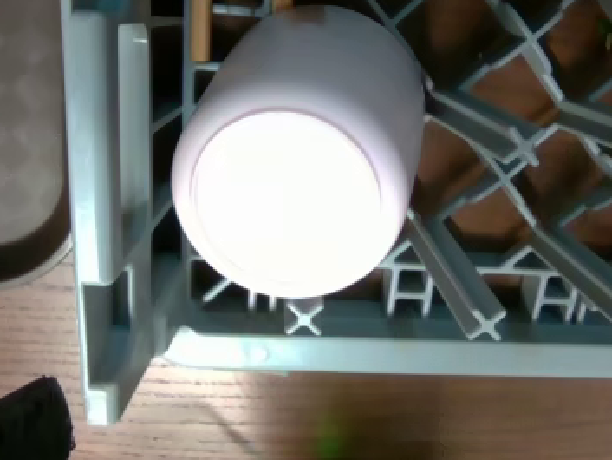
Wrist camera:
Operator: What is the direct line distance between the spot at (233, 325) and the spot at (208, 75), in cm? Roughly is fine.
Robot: About 10 centimeters.
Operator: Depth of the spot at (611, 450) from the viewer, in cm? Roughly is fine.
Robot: About 30 centimeters.
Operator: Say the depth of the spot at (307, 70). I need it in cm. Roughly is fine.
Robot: Its depth is about 13 centimeters.
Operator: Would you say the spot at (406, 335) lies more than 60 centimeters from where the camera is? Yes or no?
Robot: No
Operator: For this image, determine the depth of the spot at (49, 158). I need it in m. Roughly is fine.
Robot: That's 0.23 meters.
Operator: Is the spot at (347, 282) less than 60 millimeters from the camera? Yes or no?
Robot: No
